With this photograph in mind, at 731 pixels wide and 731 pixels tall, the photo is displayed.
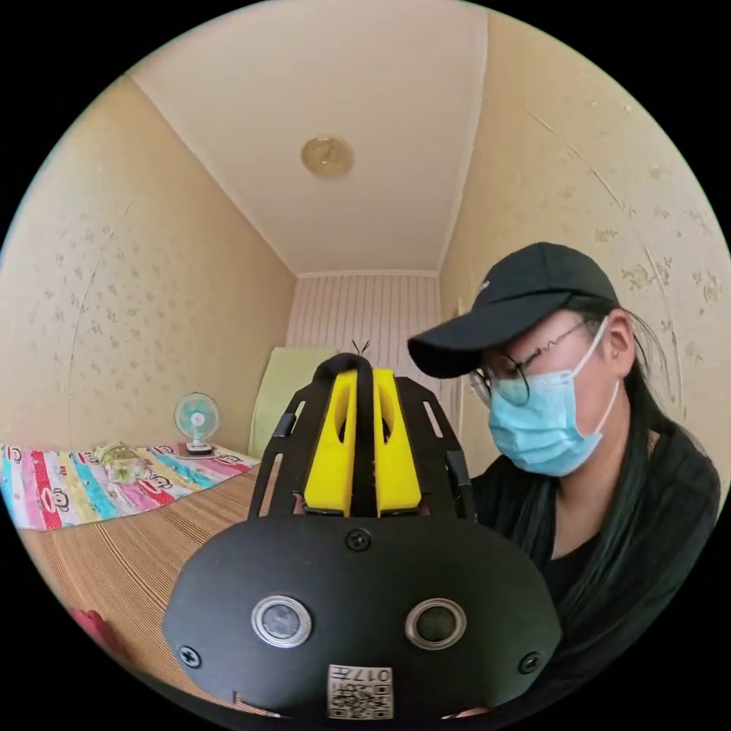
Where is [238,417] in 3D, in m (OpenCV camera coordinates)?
(-1.328, 0.443, 1.941)

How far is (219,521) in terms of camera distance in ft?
2.13

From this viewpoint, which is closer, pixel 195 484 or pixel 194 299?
pixel 195 484

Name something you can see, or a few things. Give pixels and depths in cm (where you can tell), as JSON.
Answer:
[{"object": "person", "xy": [578, 457]}, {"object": "black pants", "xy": [363, 442]}, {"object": "small fan", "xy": [196, 420], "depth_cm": 121.0}, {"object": "colourful quilt", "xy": [68, 487]}, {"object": "bed", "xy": [129, 548]}]

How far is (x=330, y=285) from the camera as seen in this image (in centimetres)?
266.4

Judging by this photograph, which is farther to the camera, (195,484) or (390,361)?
(390,361)

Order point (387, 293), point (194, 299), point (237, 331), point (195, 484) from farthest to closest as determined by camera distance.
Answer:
point (387, 293) > point (237, 331) > point (194, 299) > point (195, 484)

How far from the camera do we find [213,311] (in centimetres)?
151.8

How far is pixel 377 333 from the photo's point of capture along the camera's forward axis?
2542mm

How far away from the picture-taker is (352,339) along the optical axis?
100.63 inches

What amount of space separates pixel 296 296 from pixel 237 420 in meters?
1.73

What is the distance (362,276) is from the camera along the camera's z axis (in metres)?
2.65

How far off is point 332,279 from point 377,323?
88.2 centimetres

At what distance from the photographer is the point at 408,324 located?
8.272ft

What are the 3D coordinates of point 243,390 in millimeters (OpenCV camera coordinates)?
(-1291, 165, 1995)

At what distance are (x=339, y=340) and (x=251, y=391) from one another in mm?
1175

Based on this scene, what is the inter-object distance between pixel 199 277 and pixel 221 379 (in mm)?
913

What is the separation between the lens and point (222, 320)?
1638 millimetres
